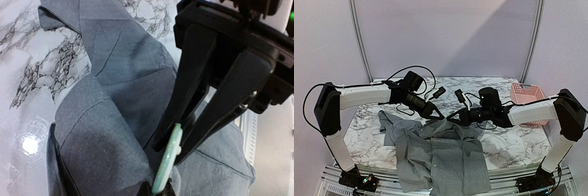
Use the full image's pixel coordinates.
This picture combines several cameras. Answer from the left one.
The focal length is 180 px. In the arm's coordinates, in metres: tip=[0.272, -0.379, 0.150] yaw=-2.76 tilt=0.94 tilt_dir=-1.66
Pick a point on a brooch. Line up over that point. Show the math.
Brooch: at (167, 157)
Where the gripper would land: (99, 173)
Offset right in the picture ≈ -0.001 m
Offset up in the picture ≈ 0.019 m
Picture right, in the arm's axes = (cos(yaw), sin(yaw)) = (cos(-2.76), sin(-2.76)) = (-0.928, -0.372)
Picture up, in the arm's axes = (-sin(yaw), cos(yaw)) = (0.372, -0.928)
Move = offset right × picture right + offset up × picture up = -0.001 × (-0.928, -0.372) + 0.019 × (0.372, -0.928) = (0.008, -0.017) m
New position = tip + move = (0.272, -0.379) + (0.008, -0.017) = (0.280, -0.396) m
Length of the move = √(0.008² + (-0.017)²) = 0.019 m
Lined up already (within 0.02 m)? 0.019 < 0.02, so yes
